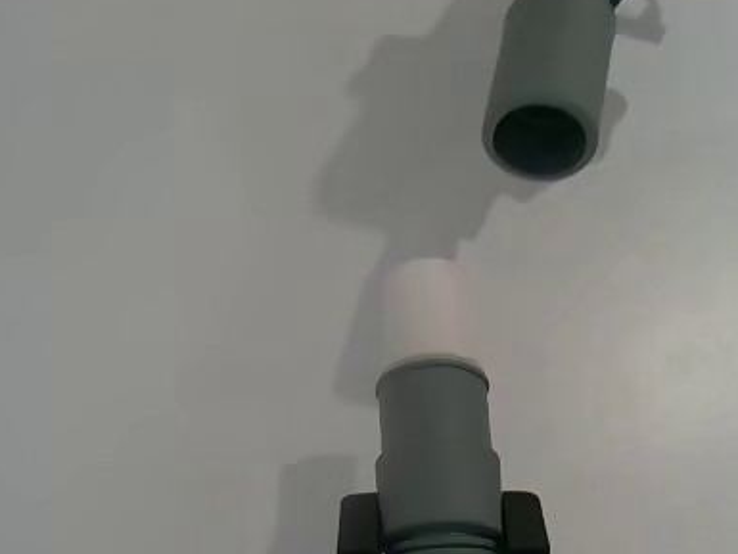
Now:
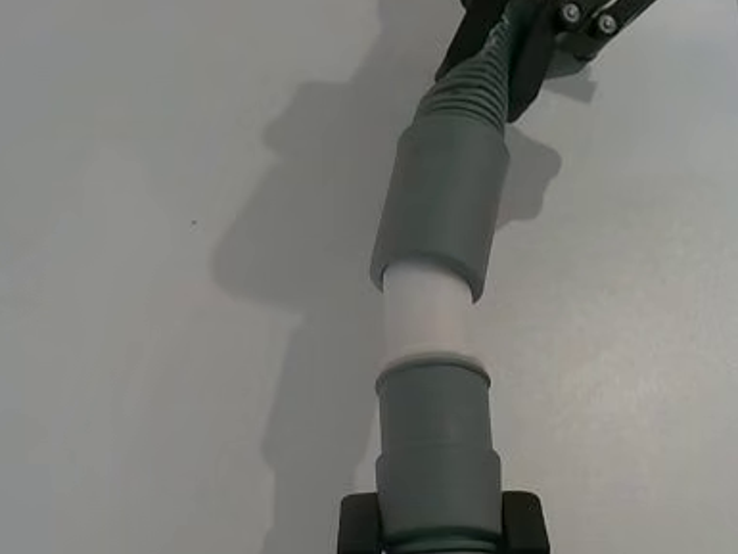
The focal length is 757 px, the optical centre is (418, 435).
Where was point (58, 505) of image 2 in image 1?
[115, 440]
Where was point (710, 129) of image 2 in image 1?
[737, 91]
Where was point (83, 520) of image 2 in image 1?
[136, 454]
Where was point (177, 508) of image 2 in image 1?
[217, 445]
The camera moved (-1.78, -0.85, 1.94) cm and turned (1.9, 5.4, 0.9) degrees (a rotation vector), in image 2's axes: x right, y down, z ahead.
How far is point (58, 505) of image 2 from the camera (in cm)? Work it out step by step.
Match in image 1: (115, 440)
Lens distortion: small
With the camera's turn undone = (115, 440) rotated by (-1.9, -5.4, -0.9) degrees = (29, 471)
Shift in y = 471 - 505 = -34 px
Pixels from centre = 471 - 435 = 36 px
Depth = (focal length · move down - pixels from centre · move ahead) / shift = (757 · (-0.85) - 36 · 1.94) / (-34) = (-643.45 - 69.84) / (-34) = -713.29 / (-34) = 21.0 cm
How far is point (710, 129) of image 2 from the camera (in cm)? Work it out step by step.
Match in image 1: (737, 91)
Lens distortion: small
With the camera's turn undone = (737, 91) rotated by (-1.9, -5.4, -0.9) degrees = (647, 128)
Shift in x = 647 - 710 = -63 px
Pixels from centre = 647 - 418 = 229 px
Depth = (focal length · move right - pixels from centre · move ahead) / shift = (757 · (-1.78) - 229 · 1.94) / (-63) = (-1347.46 - 444.26) / (-63) = -1791.72 / (-63) = 28.4 cm
